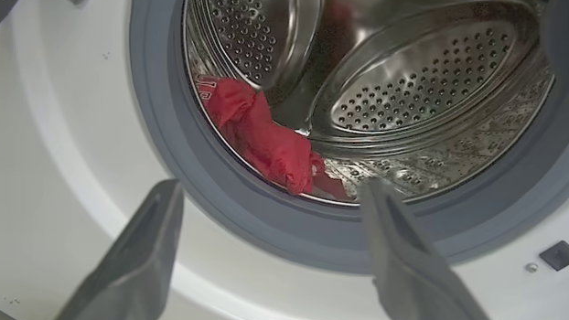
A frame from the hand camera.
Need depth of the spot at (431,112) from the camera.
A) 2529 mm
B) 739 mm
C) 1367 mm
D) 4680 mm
B
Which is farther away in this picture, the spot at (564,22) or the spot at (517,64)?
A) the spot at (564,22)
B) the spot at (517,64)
B
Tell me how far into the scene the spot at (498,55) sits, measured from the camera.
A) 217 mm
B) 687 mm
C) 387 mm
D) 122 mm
B
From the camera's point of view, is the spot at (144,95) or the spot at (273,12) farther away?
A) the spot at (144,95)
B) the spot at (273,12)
B
